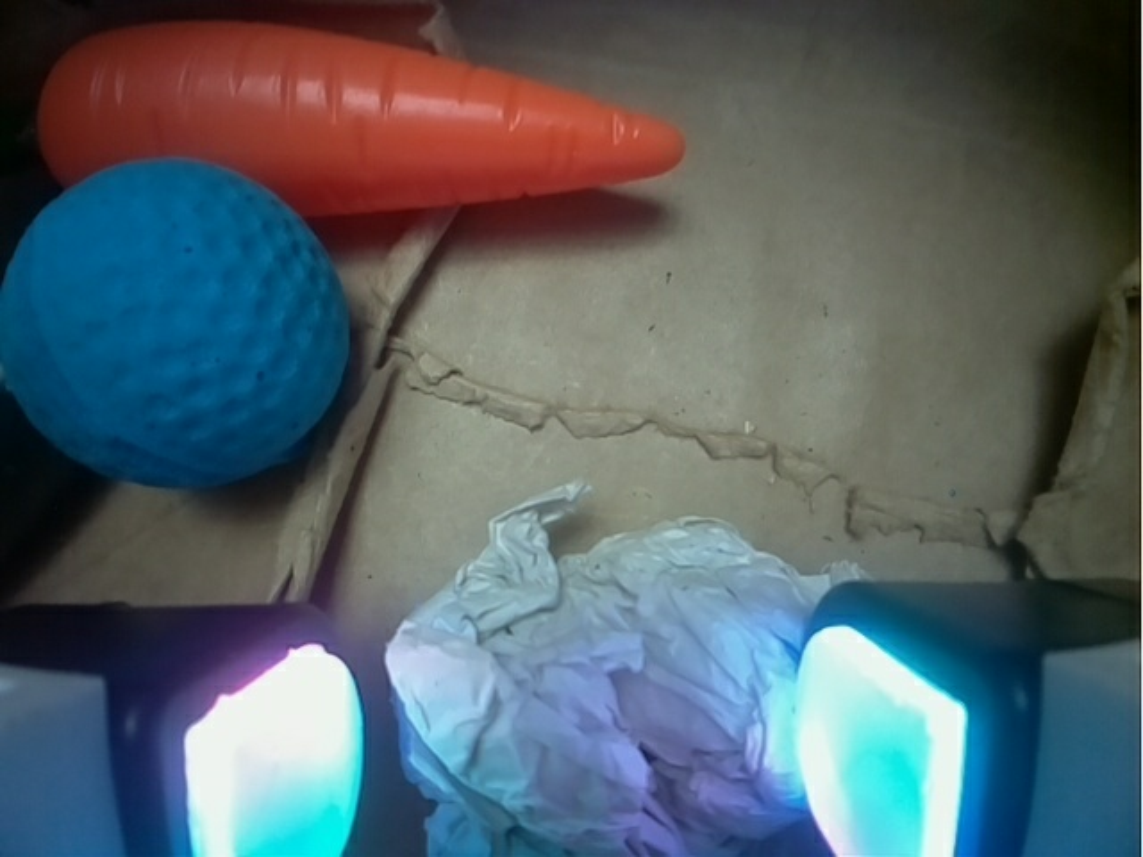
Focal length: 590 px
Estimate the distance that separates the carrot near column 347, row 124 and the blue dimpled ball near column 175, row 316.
My estimate is 3.6 cm.
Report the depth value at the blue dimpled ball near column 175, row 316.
Somewhere near 5.8 cm.
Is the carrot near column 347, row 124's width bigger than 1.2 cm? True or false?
True
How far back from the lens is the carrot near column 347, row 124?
The depth is 7.5 cm.
